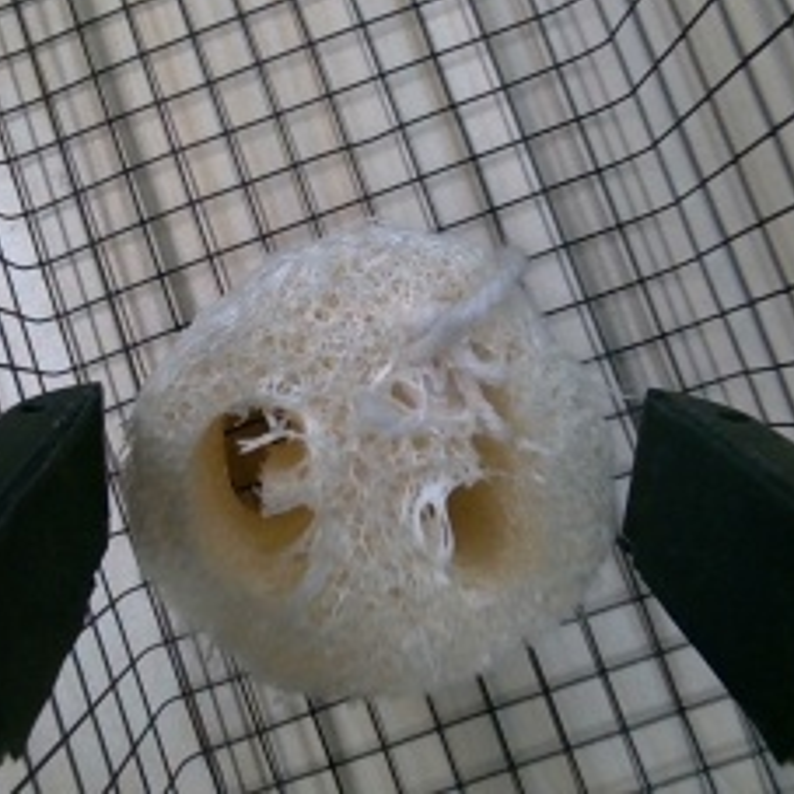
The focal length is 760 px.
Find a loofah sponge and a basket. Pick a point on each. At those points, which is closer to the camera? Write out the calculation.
Loofah sponge: at (369, 484), depth ≈ 9.3 cm
Basket: at (64, 127), depth ≈ 18.3 cm
Comparison: 9.3 < 18.3
Closer to the camera: loofah sponge
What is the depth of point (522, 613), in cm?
9.6
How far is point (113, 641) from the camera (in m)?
0.175
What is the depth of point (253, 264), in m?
0.177
